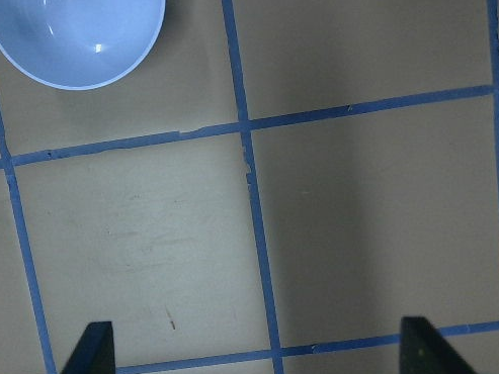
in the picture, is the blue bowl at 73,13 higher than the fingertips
yes
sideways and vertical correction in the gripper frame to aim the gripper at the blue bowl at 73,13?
left: 14.9 centimetres, up: 16.3 centimetres
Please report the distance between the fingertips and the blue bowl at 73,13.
37.2 centimetres
